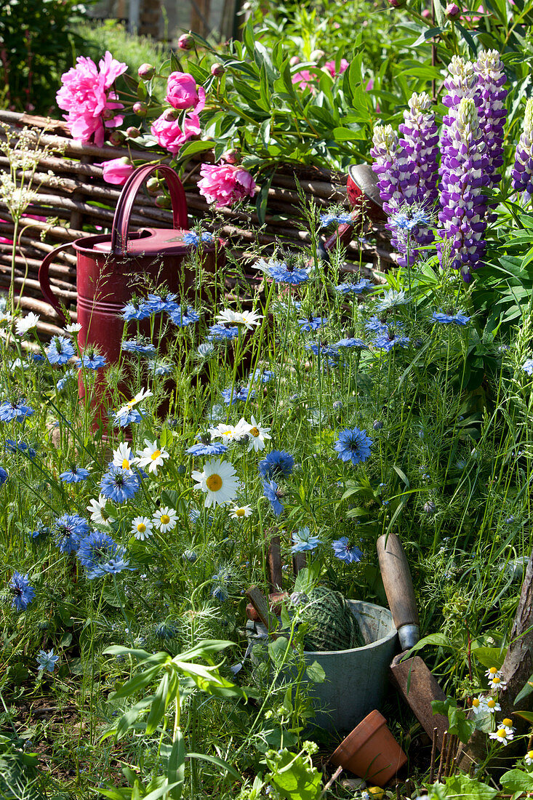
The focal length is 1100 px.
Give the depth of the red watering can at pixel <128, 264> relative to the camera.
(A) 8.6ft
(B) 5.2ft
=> B
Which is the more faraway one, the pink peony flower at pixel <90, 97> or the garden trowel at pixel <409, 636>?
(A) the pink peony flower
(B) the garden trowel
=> A
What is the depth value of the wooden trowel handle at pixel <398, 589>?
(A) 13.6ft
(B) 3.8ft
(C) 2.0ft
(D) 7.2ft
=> B
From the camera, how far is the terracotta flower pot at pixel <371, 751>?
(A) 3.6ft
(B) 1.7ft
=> A
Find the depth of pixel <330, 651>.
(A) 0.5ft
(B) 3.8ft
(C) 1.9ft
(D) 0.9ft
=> B
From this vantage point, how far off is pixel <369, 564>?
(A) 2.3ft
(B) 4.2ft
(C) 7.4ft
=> B
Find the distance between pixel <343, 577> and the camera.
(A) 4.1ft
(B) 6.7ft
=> A
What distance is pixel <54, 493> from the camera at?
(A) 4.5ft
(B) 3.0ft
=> A
